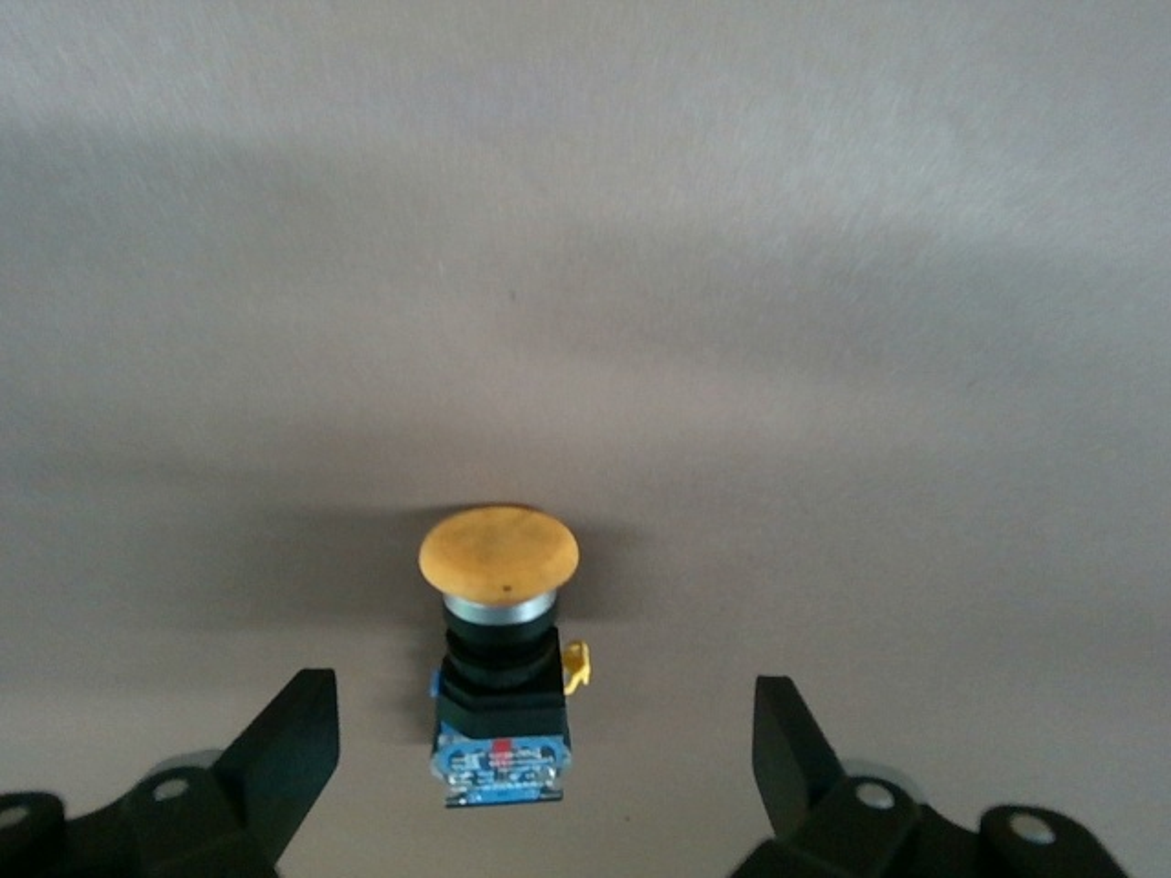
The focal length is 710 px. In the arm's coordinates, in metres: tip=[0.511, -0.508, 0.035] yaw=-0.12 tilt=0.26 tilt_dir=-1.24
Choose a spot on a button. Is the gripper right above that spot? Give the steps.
Button: at (498, 674)
Spot straight below the gripper: (542, 669)
Error right in the image ≈ -0.010 m
Error up in the image ≈ 0.001 m
Image right, in the arm's axes = (cos(yaw), sin(yaw)) = (cos(-0.12), sin(-0.12)) = (0.993, -0.120)
Image up, in the arm's axes = (-sin(yaw), cos(yaw)) = (0.120, 0.993)
Move = error right · image right + error up · image up = -0.010 · (0.993, -0.120) + 0.001 · (0.120, 0.993) = (-0.010, 0.002) m
Target = tip + move = (0.511, -0.508) + (-0.010, 0.002) = (0.501, -0.506) m
Length of the move = √((-0.010)² + 0.002²) = 0.010 m
Lined up (within 0.02 m)? 0.010 < 0.02, so yes
